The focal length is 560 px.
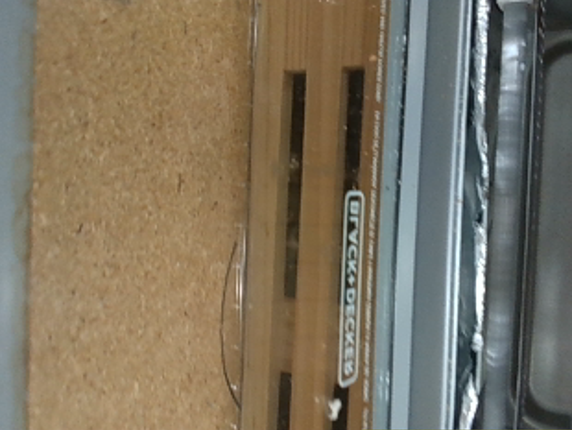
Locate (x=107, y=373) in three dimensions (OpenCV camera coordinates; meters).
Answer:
(-0.054, 0.049, 0.175)

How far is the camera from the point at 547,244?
404mm

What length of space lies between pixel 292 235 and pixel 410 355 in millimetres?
64

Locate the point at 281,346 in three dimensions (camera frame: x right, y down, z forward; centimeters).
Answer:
(-0.2, 5.3, 23.0)

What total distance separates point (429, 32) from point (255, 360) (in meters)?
0.145

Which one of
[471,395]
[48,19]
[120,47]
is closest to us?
[48,19]

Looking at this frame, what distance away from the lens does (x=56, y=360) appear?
0.158 m

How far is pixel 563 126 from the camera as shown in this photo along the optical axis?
393 millimetres

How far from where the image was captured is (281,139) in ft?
0.747

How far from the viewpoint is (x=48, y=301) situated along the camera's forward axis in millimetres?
155

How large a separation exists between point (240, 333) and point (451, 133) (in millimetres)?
116

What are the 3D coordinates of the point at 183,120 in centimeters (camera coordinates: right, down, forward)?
(-3.6, -3.3, 19.7)

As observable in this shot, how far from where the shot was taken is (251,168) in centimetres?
23.4

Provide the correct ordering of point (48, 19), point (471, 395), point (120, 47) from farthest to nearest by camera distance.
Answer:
point (471, 395) > point (120, 47) > point (48, 19)

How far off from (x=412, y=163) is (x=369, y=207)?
0.029 meters

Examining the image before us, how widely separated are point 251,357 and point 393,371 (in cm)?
6.4

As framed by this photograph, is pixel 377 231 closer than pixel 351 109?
Yes

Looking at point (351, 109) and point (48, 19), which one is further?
point (351, 109)

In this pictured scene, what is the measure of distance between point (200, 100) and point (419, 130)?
0.080 m

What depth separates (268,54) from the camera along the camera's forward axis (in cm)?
22.9

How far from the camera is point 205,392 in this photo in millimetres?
218

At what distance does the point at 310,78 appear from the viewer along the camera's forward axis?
22.1 centimetres
